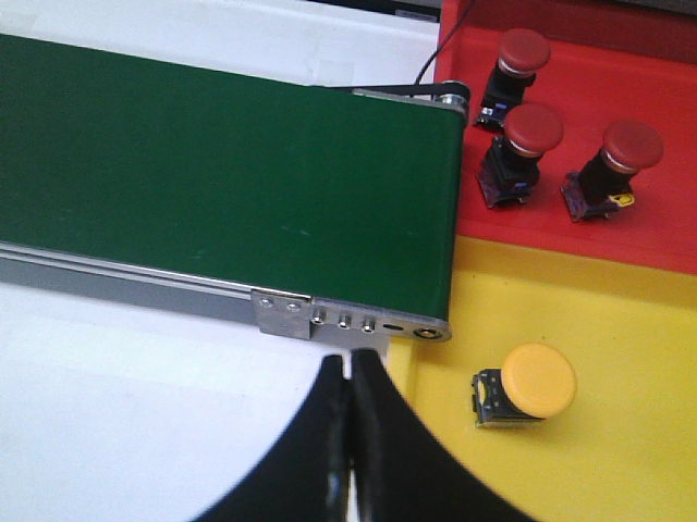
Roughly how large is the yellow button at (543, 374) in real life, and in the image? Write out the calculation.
Physical size ≈ 3.7 cm
Opposite edges: (514, 404), (562, 356)
Size in pixels = √((562 - 514)² + (404 - 356)²) = 68 px
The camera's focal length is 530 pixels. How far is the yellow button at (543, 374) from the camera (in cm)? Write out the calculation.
Depth = focal length · physical size / size in pixels = 530 · 3.7 / 68 = 28.8 cm
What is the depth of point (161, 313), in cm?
35.9
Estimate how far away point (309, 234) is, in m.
0.313
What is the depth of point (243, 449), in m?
0.323
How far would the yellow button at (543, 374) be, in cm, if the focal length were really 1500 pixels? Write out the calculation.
Depth = focal length · physical size / size in pixels = 1500 · 3.7 / 68 = 81.6 cm
